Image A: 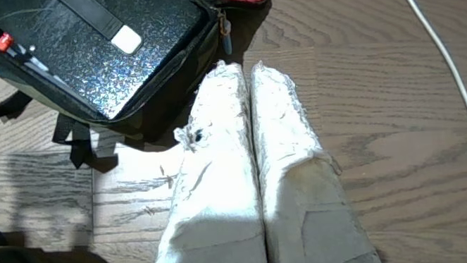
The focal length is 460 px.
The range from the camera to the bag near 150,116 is 21.3 inches.
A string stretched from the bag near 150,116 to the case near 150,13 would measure 4.8 inches.
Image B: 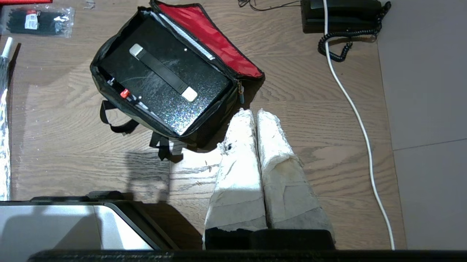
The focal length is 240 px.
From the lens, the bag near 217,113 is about 20.9 inches away.
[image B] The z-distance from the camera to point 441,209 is 19.3 inches.
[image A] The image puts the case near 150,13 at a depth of 20.6 inches.
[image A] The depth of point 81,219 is 25.1 inches.
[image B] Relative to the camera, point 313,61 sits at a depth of 27.3 inches.
